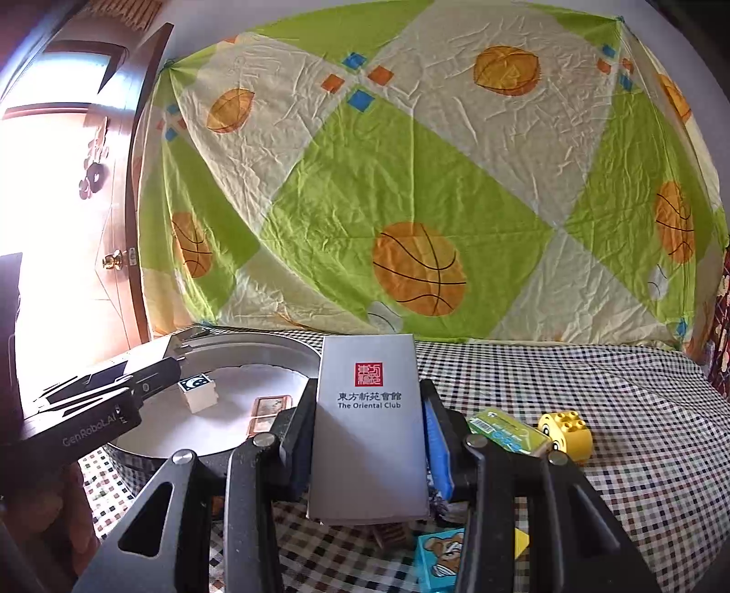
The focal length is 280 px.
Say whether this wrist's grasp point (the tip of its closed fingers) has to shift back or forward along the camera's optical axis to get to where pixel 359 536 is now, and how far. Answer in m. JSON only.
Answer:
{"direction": "forward", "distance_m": 0.018}

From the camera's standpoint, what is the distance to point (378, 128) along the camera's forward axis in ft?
1.29

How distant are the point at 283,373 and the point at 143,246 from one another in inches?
23.81

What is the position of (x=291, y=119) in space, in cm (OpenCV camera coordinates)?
(-14.5, -36.6, 41.9)

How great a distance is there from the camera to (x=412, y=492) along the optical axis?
0.254 feet

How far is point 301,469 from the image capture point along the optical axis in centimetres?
7.5

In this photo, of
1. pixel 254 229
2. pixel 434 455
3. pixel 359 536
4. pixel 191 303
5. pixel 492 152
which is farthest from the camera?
pixel 191 303

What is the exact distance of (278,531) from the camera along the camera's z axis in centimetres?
14.8

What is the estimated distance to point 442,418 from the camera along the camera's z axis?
8.7cm

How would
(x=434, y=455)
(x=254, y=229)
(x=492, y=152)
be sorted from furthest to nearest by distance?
(x=254, y=229) → (x=492, y=152) → (x=434, y=455)

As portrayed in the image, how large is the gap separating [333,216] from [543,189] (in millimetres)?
359

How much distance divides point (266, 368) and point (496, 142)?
1.622ft

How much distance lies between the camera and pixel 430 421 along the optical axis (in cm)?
9.1

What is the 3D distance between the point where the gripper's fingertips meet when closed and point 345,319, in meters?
0.41

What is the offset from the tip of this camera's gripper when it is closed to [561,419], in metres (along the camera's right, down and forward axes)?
(0.170, 0.057, 0.064)

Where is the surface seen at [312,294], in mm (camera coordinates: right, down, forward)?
(-108, -38, 535)

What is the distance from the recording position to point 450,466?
0.07m

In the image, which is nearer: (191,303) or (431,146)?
(431,146)

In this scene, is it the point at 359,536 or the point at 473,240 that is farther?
the point at 473,240

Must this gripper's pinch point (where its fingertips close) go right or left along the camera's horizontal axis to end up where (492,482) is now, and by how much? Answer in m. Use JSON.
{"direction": "right", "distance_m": 0.030}

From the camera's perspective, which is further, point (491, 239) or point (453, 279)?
point (453, 279)

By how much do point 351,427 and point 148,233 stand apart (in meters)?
0.80

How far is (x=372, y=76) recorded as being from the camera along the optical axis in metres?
0.36

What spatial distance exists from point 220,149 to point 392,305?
0.50 metres

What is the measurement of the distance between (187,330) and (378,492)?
0.66m

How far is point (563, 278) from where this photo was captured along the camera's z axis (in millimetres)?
387

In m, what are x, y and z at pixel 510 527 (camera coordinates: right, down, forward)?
(0.031, 0.046, 0.042)
